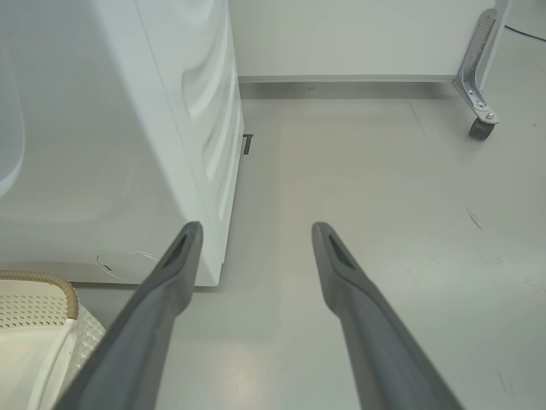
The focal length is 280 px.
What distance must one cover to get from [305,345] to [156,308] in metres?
0.364

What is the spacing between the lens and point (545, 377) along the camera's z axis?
1.160 feet

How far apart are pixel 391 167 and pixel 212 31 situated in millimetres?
440

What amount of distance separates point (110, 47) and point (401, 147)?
633 mm

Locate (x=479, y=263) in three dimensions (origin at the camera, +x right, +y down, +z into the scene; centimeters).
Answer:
(32.4, 9.2, 46.4)

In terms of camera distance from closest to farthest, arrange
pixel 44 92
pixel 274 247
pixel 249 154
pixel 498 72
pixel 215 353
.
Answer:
pixel 44 92, pixel 215 353, pixel 274 247, pixel 249 154, pixel 498 72

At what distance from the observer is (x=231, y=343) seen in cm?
38.0

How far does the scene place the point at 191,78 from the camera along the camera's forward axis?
292mm

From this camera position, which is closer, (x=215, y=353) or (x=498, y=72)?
(x=215, y=353)

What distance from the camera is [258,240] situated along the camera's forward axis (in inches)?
19.34

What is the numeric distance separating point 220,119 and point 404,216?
1.204ft

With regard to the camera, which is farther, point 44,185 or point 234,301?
point 234,301

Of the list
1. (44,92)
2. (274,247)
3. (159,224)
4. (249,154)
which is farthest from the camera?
(249,154)

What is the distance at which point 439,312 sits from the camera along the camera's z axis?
16.22 inches

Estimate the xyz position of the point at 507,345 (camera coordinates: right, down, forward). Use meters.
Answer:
(0.307, 0.184, 0.381)

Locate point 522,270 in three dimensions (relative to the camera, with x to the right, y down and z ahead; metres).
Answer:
(0.385, 0.102, 0.453)

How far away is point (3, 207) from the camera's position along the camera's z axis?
10.28 inches

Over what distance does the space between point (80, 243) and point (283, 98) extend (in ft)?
2.137

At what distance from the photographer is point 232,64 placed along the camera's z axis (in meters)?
0.514

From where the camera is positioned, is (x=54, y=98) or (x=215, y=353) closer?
(x=54, y=98)

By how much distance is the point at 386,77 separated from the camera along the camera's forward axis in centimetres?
73.2

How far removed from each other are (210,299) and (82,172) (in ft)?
0.889

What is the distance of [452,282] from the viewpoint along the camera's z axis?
0.443m
